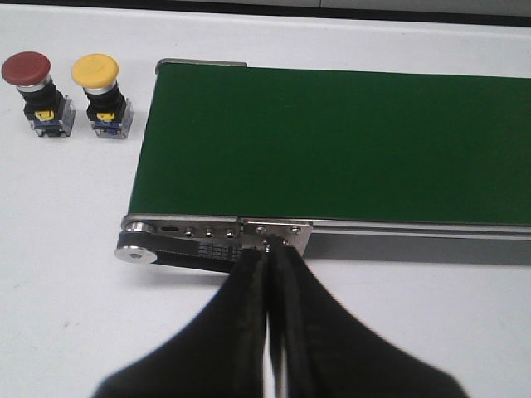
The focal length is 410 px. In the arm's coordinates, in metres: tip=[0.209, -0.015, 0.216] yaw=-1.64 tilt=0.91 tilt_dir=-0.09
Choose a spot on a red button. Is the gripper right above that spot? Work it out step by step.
Red button: pixel (26, 68)
Spot straight below the gripper: (247, 383)
Offset right in the image ~ -0.193 m
Offset up in the image ~ 0.224 m
Image right, in the arm's axes = (cos(yaw), sin(yaw)) = (cos(-1.64), sin(-1.64)) = (-0.069, -0.998)
Image up, in the arm's axes = (-sin(yaw), cos(yaw)) = (0.998, -0.069)
Move = offset right * image right + offset up * image up = -0.193 * (-0.069, -0.998) + 0.224 * (0.998, -0.069) = (0.237, 0.177) m
Goal = tip + move = (0.209, -0.015) + (0.237, 0.177) = (0.446, 0.162) m
Length of the move = sqrt(0.237**2 + 0.177**2) = 0.296 m
Lined up (within 0.02 m)? 0.296 >= 0.02, so no
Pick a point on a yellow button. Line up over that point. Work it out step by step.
Yellow button: pixel (94, 70)
Spot straight below the gripper: (247, 383)
Offset right in the image ~ -0.138 m
Offset up in the image ~ 0.226 m
Image right, in the arm's axes = (cos(yaw), sin(yaw)) = (cos(-1.64), sin(-1.64)) = (-0.069, -0.998)
Image up, in the arm's axes = (-sin(yaw), cos(yaw)) = (0.998, -0.069)
Move = offset right * image right + offset up * image up = -0.138 * (-0.069, -0.998) + 0.226 * (0.998, -0.069) = (0.235, 0.122) m
Goal = tip + move = (0.209, -0.015) + (0.235, 0.122) = (0.444, 0.107) m
Length of the move = sqrt(0.235**2 + 0.122**2) = 0.265 m
Lined up to begin with (within 0.02 m)? 0.265 >= 0.02, so no
